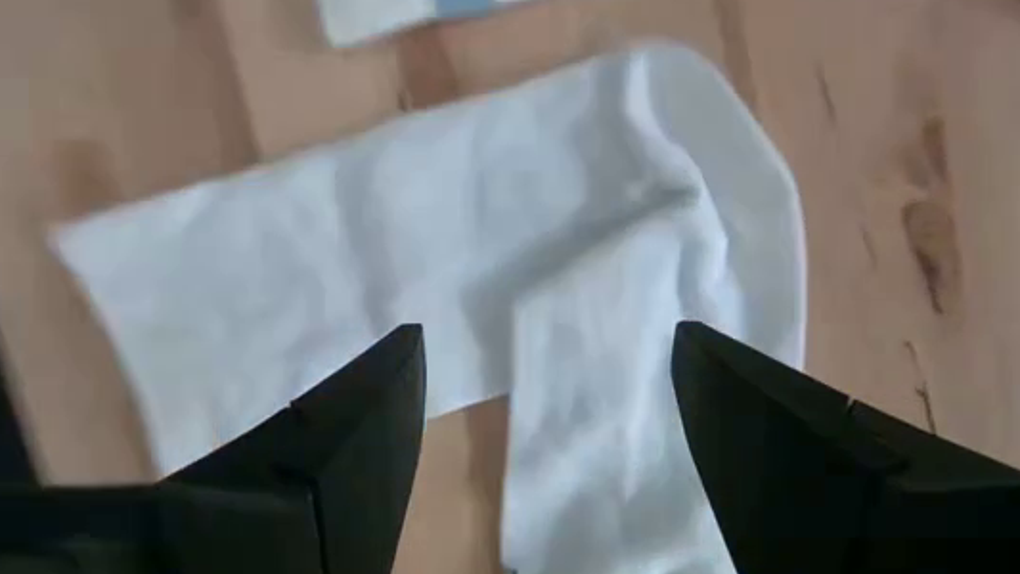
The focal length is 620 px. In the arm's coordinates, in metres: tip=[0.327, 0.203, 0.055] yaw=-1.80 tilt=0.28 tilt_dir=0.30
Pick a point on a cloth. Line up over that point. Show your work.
Cloth: at (561, 213)
Where the gripper would land: (567, 285)
Offset right in the picture ≈ -0.003 m
Offset up in the picture ≈ 0.020 m
Picture right, in the arm's axes = (cos(yaw), sin(yaw)) = (cos(-1.80), sin(-1.80)) = (-0.227, -0.974)
Picture up, in the arm's axes = (-sin(yaw), cos(yaw)) = (0.974, -0.227)
Move = offset right · picture right + offset up · picture up = -0.003 · (-0.227, -0.974) + 0.020 · (0.974, -0.227) = (0.020, -0.002) m
Goal = tip + move = (0.327, 0.203) + (0.020, -0.002) = (0.347, 0.201) m
Distance to move = √(0.020² + (-0.002)²) = 0.02010 m
Lined up before the move (within 0.02 m)? 0.02010 ≥ 0.02, so no
